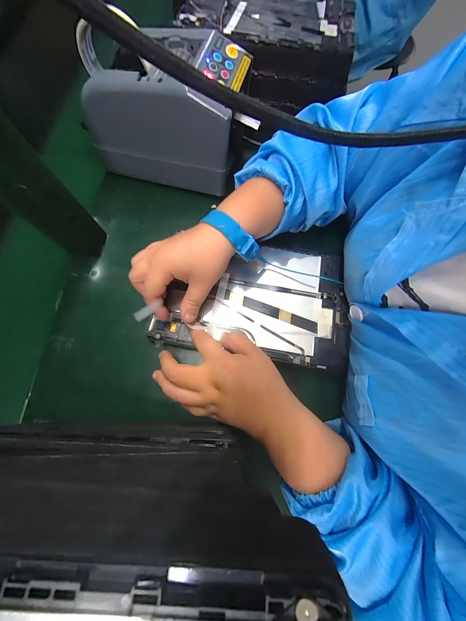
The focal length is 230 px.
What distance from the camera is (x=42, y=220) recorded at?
0.258 meters

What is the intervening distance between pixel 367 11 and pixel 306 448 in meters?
1.322

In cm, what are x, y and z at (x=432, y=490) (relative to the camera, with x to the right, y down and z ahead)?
(12.6, 11.4, 14.8)

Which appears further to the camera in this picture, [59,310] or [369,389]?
[59,310]

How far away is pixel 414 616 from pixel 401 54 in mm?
1491

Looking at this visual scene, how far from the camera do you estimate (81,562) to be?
5.6 centimetres

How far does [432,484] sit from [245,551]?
15.9cm

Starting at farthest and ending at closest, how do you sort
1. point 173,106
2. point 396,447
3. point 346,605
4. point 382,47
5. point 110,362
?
point 382,47 → point 110,362 → point 173,106 → point 396,447 → point 346,605

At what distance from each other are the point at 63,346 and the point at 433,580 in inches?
15.72

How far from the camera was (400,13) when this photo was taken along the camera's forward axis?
0.770 meters

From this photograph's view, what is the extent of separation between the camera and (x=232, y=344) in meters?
0.251

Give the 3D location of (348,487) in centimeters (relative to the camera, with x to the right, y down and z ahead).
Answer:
(9.0, 13.9, 18.4)

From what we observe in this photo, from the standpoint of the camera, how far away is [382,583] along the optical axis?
0.172 m

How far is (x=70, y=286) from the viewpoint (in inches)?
12.18

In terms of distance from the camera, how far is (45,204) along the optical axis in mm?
245

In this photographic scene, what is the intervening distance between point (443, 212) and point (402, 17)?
117.2 cm

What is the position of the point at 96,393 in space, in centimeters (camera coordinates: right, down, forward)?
(-16.6, 10.1, 28.4)

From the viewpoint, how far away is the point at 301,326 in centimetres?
27.9

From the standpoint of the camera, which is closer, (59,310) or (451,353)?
(451,353)

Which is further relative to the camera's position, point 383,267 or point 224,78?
point 224,78

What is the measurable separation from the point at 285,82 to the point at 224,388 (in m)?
0.417

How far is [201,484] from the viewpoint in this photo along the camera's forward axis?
0.109 m

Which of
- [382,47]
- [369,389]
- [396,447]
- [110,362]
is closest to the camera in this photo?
[396,447]
